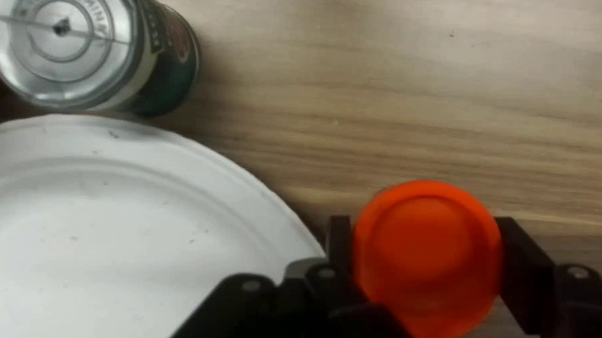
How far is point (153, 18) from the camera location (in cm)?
15.9

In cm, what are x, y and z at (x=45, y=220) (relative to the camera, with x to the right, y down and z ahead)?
(-10.7, 2.2, 21.4)

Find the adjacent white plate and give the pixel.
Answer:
(55, 257)

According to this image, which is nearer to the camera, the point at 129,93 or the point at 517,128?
the point at 129,93

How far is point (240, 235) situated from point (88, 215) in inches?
2.61

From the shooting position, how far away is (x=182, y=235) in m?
0.211

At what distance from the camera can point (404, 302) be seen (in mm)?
153

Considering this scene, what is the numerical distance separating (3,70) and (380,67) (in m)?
0.130

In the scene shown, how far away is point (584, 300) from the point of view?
0.106 metres

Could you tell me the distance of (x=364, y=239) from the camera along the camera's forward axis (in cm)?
15.4

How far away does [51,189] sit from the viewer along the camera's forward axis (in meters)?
0.207

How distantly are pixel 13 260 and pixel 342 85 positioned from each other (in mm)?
159

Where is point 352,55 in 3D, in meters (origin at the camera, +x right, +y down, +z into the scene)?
(0.021, -0.046, 0.201)

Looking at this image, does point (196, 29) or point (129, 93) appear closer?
point (129, 93)

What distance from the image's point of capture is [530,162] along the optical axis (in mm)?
199

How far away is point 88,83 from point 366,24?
4.27 inches

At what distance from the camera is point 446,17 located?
19.7cm

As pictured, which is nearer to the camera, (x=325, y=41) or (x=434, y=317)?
(x=434, y=317)
